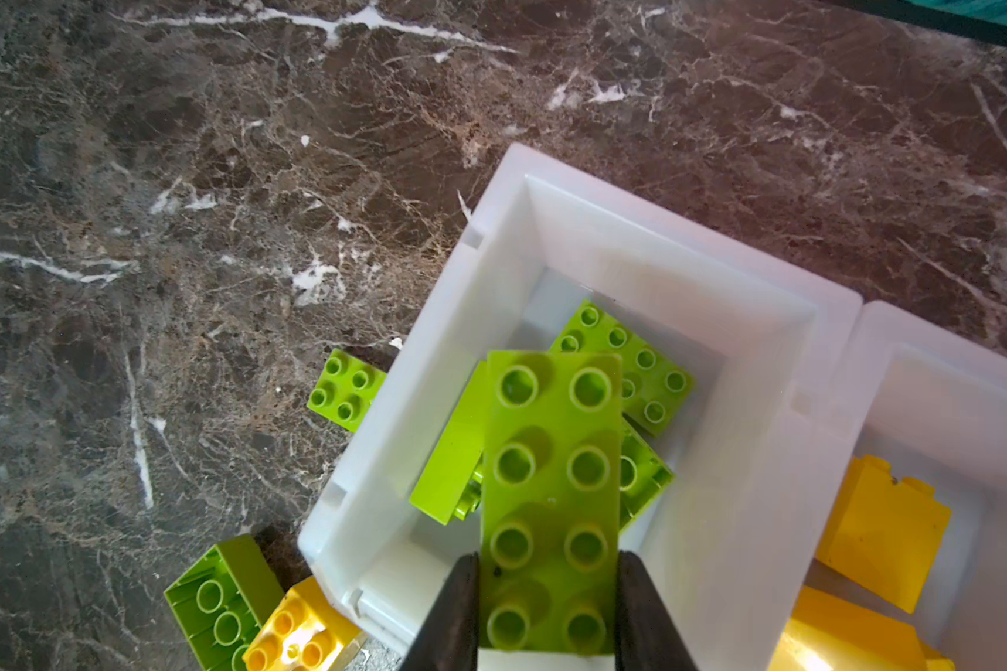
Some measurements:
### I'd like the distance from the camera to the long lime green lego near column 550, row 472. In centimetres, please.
It's 8.6 centimetres away.

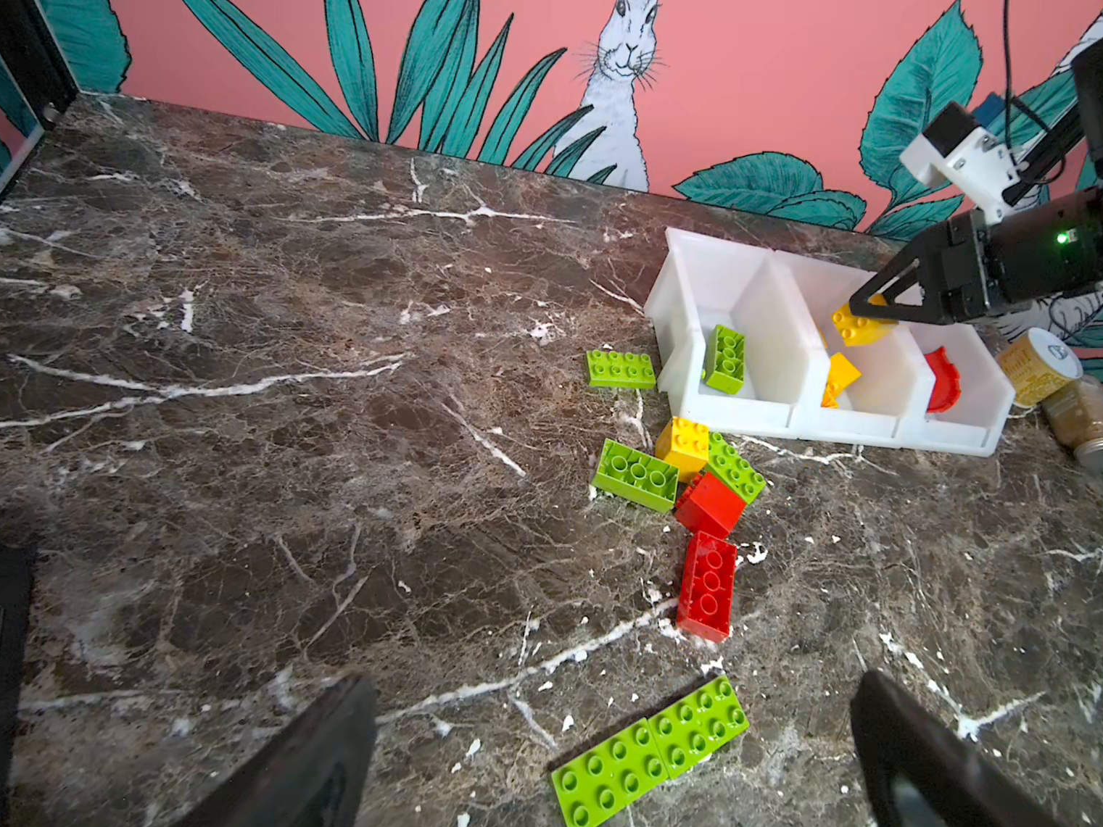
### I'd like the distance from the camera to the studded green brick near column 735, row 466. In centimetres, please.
It's 42.4 centimetres away.

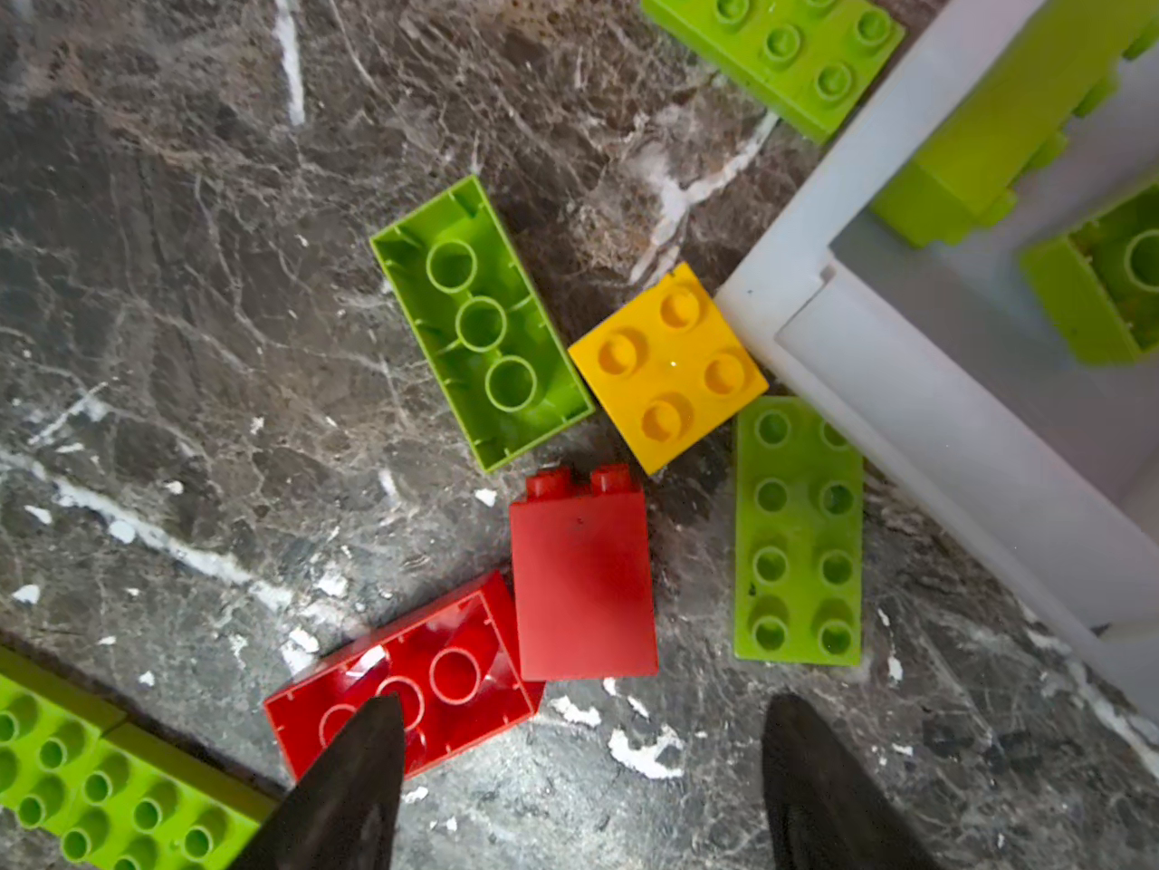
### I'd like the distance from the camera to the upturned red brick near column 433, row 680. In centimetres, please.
It's 15.2 centimetres away.

